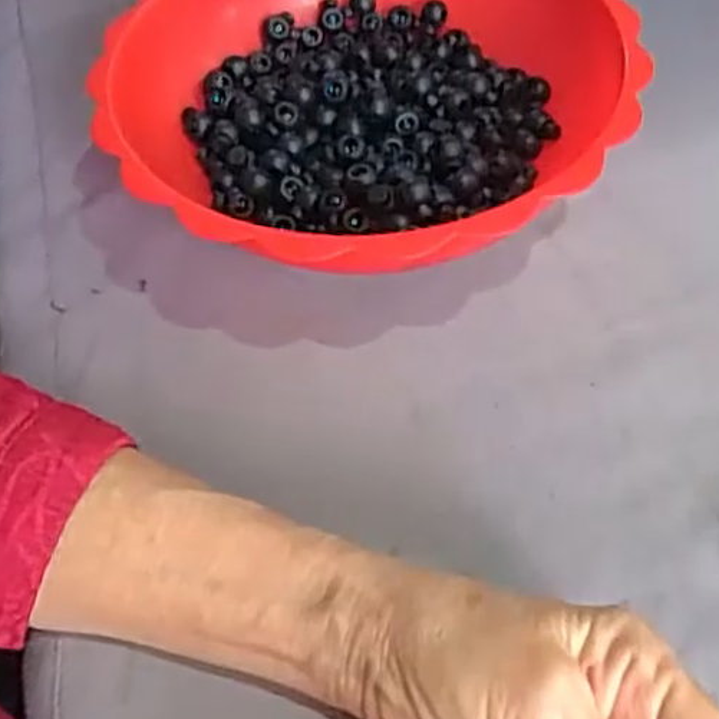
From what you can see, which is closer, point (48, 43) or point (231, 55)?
point (231, 55)

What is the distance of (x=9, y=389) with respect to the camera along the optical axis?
34.6 cm

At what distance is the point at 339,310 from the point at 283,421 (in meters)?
0.056

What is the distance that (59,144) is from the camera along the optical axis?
0.494m

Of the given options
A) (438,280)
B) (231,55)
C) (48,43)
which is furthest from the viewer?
(48,43)

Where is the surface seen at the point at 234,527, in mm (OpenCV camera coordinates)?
(-39, 50, 308)

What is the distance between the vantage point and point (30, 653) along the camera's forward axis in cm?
34.7

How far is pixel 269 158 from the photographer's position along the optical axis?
0.426 meters

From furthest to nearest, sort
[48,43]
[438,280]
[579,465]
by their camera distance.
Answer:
[48,43], [438,280], [579,465]

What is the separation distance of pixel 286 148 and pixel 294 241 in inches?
3.90

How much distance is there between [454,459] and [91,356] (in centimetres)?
16.5

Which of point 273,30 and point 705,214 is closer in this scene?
point 705,214

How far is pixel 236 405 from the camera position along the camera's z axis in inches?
15.40

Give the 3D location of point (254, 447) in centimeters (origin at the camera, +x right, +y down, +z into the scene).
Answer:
(-4.1, 3.2, 38.1)

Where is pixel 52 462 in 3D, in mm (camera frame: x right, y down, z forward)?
(-100, 32, 319)

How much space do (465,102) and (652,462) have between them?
0.627 ft

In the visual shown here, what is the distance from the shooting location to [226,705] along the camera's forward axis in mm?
327

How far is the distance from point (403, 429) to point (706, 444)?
4.54 inches

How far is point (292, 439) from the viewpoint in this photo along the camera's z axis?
38.0 cm

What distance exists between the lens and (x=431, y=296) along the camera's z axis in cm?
40.9

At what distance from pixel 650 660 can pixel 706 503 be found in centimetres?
10.2

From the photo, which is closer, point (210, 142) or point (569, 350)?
point (569, 350)

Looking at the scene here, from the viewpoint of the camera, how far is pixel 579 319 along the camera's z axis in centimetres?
40.1
